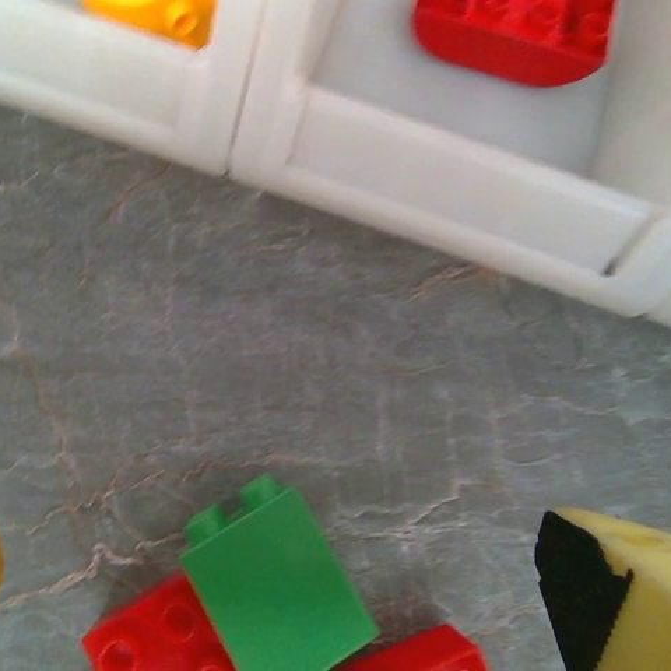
In this shot, which object is closer to the gripper's fingertips, the red plastic brick seen at (537, 42) or the green brick seen at (283, 604)?
Answer:
The green brick
Given that the green brick seen at (283, 604) won't move, must the glossy red brick seen at (441, 649) go left or right to reach it?
Answer:
Left
robot gripper, avoid the glossy red brick seen at (441, 649): which vertical image direction?
Answer:
Up
